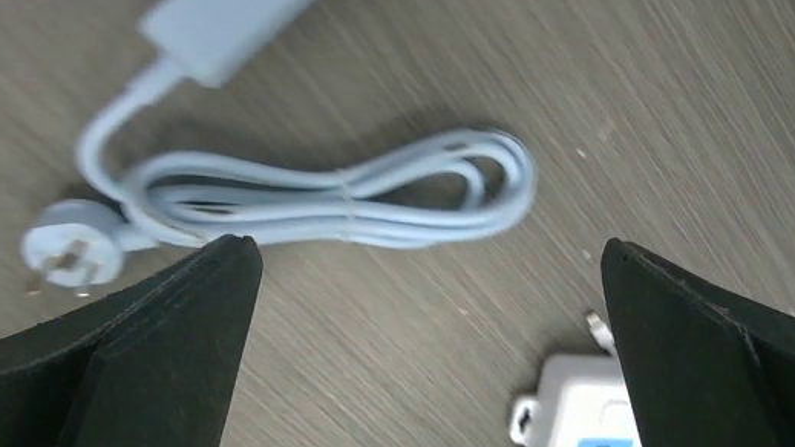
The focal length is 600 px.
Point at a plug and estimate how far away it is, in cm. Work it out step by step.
Location: (71, 248)
Endpoints: (73, 286), (76, 199)
Size in pixels = sqrt((76 - 73)^2 + (286 - 199)^2) = 87 px
Real size: about 3.6 cm
Depth = focal length * real size / size in pixels = 600 * 3.6 / 87 = 24.8 cm
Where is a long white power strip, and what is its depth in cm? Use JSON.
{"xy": [187, 199], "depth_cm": 24.4}
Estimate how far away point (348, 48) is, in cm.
27.2
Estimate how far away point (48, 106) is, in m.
0.25
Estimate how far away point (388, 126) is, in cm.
28.3
